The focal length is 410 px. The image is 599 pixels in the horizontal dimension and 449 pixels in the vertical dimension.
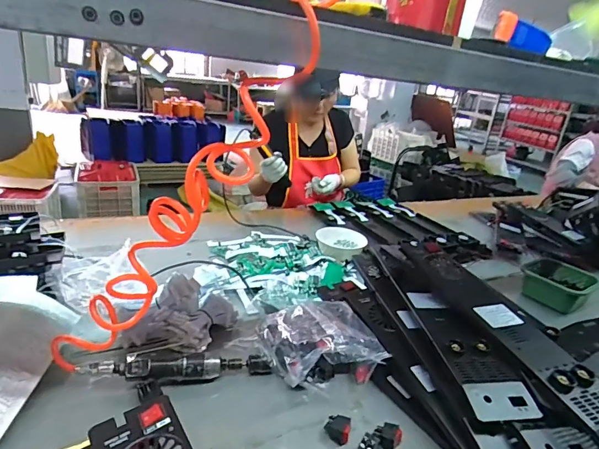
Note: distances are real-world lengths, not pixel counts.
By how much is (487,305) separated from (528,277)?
41.4cm

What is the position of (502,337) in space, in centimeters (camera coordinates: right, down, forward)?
(32.6, 18.1, 65.3)

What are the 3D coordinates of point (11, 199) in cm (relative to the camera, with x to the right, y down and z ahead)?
(-172.8, -14.7, 244.2)

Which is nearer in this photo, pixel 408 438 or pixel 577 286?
pixel 408 438

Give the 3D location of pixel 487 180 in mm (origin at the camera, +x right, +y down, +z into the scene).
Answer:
(1067, -248, 2308)

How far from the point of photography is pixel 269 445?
0.560 m

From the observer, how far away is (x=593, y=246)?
1347 millimetres

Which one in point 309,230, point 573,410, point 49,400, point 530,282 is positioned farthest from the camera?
point 309,230

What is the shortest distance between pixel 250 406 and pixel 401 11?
0.738 meters

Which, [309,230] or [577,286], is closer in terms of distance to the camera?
[577,286]

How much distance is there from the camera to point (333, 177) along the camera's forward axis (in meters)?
1.537

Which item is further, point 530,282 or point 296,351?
point 530,282

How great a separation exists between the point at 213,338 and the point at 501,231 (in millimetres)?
1096

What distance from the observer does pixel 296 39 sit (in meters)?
0.445

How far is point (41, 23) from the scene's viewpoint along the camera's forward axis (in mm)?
336

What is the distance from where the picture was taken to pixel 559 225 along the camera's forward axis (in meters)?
1.484

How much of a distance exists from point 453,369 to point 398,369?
8.9 centimetres

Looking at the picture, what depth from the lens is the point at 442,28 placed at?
720 millimetres

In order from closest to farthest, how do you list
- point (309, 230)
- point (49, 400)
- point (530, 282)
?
point (49, 400) < point (530, 282) < point (309, 230)

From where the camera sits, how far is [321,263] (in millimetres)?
1034

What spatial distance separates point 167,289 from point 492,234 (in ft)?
3.757

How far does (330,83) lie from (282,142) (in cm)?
30.2

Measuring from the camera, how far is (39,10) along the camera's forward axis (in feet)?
1.091
